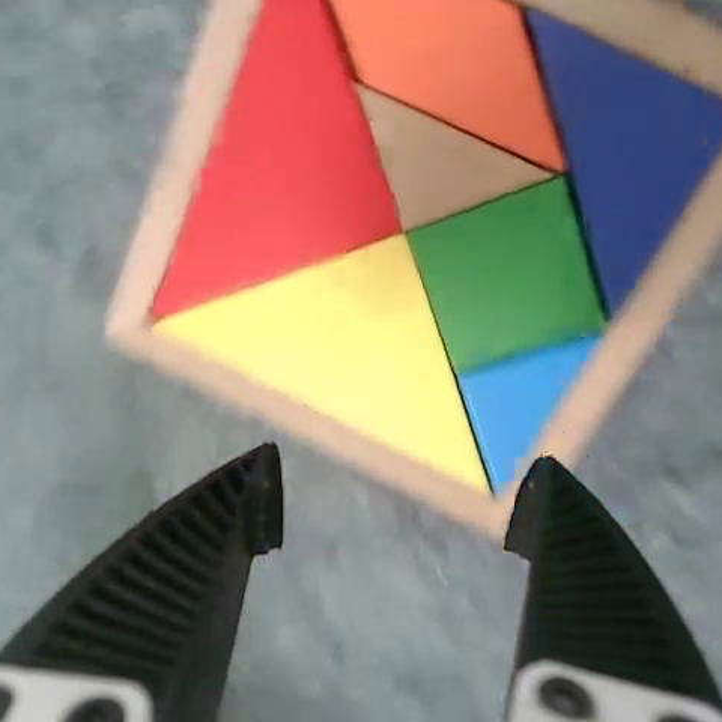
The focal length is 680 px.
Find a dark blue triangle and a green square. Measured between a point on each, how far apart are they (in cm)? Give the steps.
Dark blue triangle: at (630, 145), depth ≈ 15.6 cm
Green square: at (503, 279), depth ≈ 17.2 cm
Gap across the image ≈ 3.7 cm
Depth gap = 17.2 − 15.6 = 1.6 cm
Total distance = √(gap across the image² + depth gap²) = √(3.7² + 1.6²) = 4.0 cm
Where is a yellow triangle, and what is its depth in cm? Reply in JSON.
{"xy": [337, 346], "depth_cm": 19.0}
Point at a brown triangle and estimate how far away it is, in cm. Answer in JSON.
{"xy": [442, 166], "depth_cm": 16.8}
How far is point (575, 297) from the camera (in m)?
0.17
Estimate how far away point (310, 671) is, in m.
0.23
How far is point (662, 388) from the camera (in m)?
0.17
